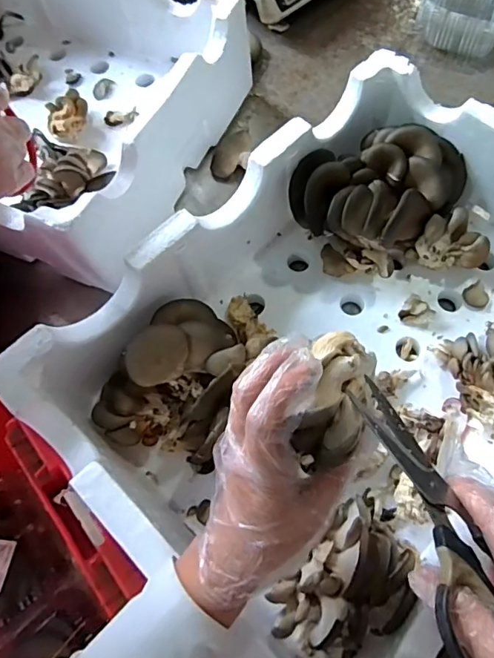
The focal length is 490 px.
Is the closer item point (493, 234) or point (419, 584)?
point (419, 584)

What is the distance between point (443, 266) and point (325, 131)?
227 mm

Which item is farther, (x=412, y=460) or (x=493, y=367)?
(x=493, y=367)

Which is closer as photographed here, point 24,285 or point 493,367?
point 493,367

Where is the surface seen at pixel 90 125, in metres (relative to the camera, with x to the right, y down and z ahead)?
(-0.240, -0.321, 0.761)

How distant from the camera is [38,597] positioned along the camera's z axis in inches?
28.38

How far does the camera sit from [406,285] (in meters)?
0.60

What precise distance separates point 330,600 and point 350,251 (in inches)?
14.29

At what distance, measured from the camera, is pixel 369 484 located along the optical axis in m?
0.52

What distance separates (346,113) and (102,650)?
1.904ft

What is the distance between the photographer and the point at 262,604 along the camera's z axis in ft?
1.48

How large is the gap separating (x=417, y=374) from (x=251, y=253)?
0.26m

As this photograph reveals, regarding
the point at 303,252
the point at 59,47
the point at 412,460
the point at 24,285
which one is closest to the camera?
the point at 412,460

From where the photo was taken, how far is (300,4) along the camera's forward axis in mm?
836

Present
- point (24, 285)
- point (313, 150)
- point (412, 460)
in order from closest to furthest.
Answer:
point (412, 460)
point (313, 150)
point (24, 285)

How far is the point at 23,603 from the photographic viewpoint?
2.346 ft

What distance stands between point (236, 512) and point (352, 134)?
0.49 meters

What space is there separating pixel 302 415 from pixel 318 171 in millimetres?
353

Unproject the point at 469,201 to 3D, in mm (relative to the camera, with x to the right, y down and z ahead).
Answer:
(304, -176, 621)

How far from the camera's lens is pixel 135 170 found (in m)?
0.57

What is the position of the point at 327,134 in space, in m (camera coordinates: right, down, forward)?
(0.103, -0.247, 0.585)

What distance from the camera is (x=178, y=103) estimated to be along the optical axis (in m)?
0.59

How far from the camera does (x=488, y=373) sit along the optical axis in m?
0.50
